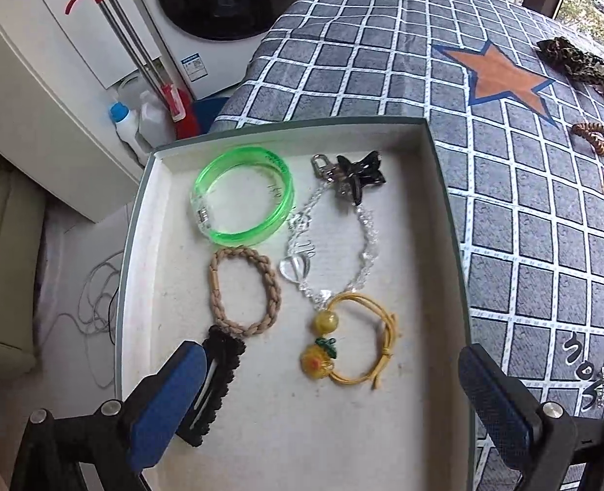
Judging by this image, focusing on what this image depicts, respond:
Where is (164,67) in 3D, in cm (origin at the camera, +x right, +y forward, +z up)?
(-49.9, 85.5, 62.9)

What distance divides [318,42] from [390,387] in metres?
0.335

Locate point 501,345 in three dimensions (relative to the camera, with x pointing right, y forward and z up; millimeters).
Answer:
(129, 157, -65)

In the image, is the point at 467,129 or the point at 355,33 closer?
the point at 467,129

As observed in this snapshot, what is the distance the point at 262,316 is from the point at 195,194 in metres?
0.100

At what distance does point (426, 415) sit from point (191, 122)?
0.925 meters

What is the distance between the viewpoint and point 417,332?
0.167m

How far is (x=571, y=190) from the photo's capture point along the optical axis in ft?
0.602

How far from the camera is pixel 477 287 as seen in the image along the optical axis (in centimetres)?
17.4

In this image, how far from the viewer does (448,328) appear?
0.157 m

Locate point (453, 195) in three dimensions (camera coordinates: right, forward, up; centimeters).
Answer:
(11.0, 19.8, 3.7)

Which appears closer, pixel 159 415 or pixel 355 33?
pixel 159 415

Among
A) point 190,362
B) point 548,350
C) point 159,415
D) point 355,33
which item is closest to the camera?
point 159,415

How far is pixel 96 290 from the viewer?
0.868 m

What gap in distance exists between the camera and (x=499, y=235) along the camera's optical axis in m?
0.183

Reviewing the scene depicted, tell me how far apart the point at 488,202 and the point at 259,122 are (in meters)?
0.201

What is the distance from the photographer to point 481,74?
0.241 metres

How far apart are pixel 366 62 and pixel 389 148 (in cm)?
12.4

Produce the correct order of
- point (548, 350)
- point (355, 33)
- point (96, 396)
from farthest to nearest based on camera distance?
point (96, 396) → point (355, 33) → point (548, 350)

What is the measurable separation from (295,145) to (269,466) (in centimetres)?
22.1

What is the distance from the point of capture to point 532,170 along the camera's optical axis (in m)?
0.196

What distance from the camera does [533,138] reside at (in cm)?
20.6

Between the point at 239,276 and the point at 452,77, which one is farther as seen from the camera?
the point at 452,77
